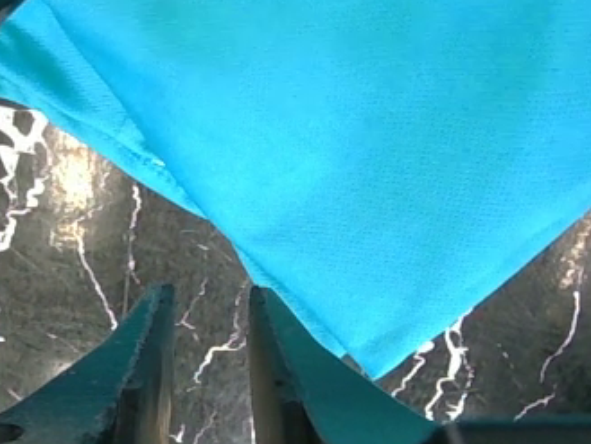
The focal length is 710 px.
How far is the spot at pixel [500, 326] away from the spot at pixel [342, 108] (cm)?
13.1 cm
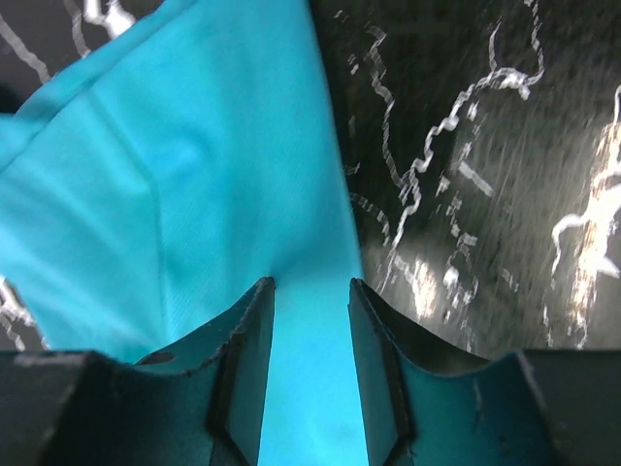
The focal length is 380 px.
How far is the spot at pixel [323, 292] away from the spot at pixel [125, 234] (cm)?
9.4 cm
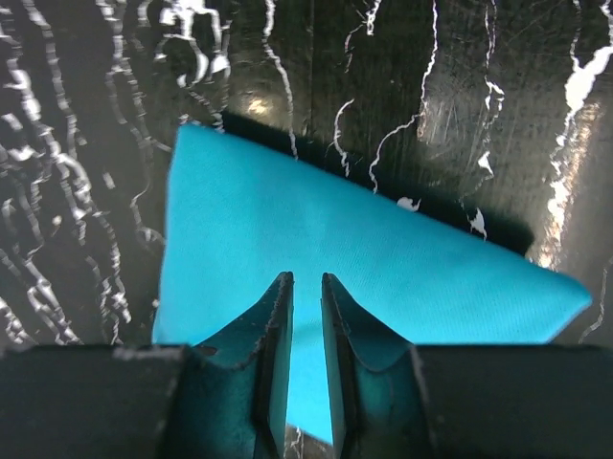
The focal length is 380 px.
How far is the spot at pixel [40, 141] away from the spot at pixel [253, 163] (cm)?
15.5 cm
